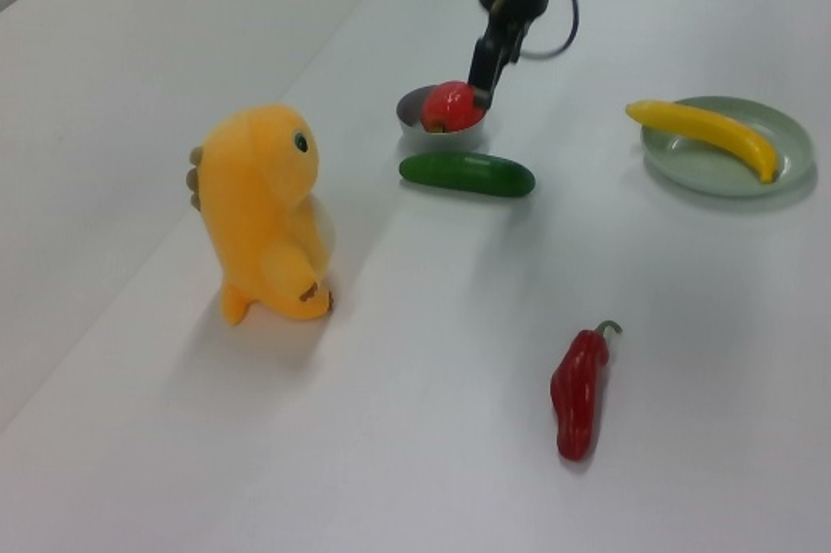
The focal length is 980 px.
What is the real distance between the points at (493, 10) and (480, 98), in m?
0.106
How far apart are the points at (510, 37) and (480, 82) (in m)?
0.059
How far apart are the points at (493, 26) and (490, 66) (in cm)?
4.3
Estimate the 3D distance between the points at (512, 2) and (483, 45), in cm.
5.3
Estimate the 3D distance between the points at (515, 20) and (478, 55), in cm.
5.3
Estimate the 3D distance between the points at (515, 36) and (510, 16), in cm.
3.9
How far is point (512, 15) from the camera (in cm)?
101.1
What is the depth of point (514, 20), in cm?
101.5
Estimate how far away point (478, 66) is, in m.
1.028
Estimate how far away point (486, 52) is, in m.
1.015
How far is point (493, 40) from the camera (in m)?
1.019
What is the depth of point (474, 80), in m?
1.044
